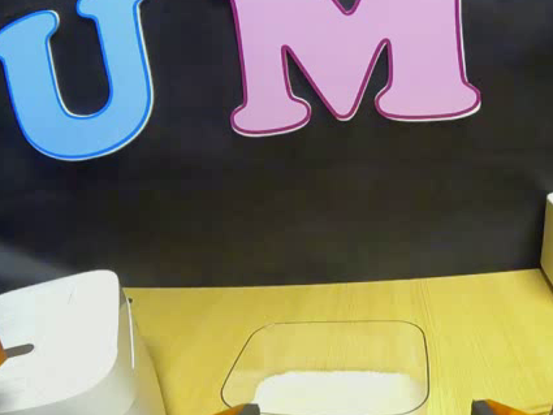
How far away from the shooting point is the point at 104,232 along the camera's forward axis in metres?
0.756

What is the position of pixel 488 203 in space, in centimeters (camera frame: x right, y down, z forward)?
(35.1, -1.1, 63.7)

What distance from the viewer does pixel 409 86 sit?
543mm

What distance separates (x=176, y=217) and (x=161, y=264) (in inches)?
5.29

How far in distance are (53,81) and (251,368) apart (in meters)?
0.572

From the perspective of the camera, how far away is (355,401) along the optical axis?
1.388ft

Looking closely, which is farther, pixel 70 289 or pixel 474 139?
pixel 474 139

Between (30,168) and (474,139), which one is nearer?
(474,139)

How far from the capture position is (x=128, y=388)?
1.140 feet

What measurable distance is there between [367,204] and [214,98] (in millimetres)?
308

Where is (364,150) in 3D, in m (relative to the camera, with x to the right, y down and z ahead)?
(0.130, -0.099, 0.615)

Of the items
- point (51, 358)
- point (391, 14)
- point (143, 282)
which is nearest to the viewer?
point (51, 358)

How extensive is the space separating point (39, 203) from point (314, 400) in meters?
0.624

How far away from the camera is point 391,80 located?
543 millimetres

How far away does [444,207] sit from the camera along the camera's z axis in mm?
651

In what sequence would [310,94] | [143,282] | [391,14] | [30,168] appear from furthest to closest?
[143,282]
[30,168]
[310,94]
[391,14]

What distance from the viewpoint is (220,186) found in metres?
0.685

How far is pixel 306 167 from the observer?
64.4 cm

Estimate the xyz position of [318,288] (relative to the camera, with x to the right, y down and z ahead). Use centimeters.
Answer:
(7.6, 17.2, 77.2)

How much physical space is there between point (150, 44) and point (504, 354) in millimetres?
714

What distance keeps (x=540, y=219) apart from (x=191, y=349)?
0.651 metres

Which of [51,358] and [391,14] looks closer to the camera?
[51,358]

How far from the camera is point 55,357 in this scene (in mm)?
354
